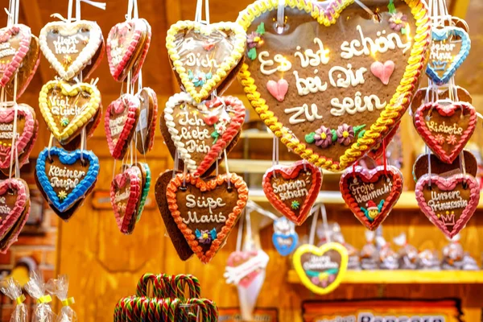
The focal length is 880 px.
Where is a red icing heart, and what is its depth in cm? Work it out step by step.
Position in the image: (125, 198)
Opposite edges: (122, 233), (129, 167)
Apparent span = sqrt((129 - 122)^2 + (233 - 167)^2) = 66 px
True span: about 12.0 cm
Distance = focal length * true span / apparent span = 880 * 12.0 / 66 = 160.0 cm
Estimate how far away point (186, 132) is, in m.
1.560
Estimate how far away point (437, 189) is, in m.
1.698
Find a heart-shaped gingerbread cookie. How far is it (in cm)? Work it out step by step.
Position in the image: (206, 209)
Opposite edges: (200, 259), (212, 177)
Apparent span = sqrt((212 - 200)^2 + (259 - 177)^2) = 83 px
True span: about 14.7 cm
Distance = focal length * true span / apparent span = 880 * 14.7 / 83 = 155.9 cm
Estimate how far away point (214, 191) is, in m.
1.567
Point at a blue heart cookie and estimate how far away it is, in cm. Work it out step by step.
Position in the image: (65, 175)
Opposite edges: (43, 190), (97, 157)
Apparent span = sqrt((97 - 43)^2 + (190 - 157)^2) = 63 px
True span: about 11.8 cm
Distance = focal length * true span / apparent span = 880 * 11.8 / 63 = 164.8 cm
